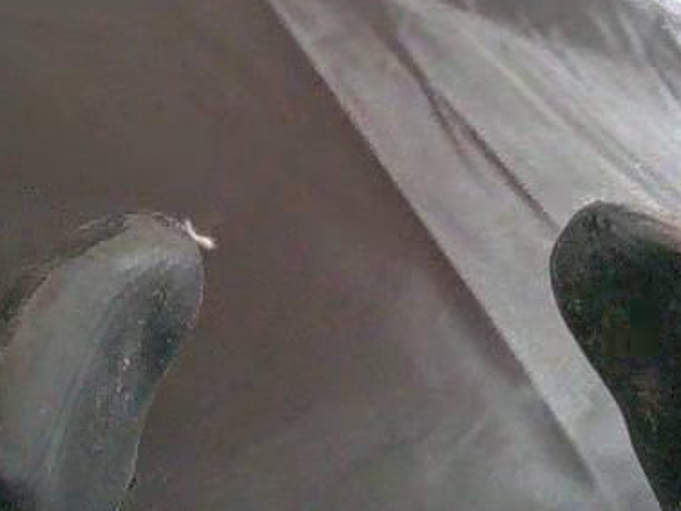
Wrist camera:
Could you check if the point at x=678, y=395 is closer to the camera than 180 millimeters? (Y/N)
Y
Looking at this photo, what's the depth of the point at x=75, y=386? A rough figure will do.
64 millimeters
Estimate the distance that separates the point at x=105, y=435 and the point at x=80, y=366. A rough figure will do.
10 millimeters
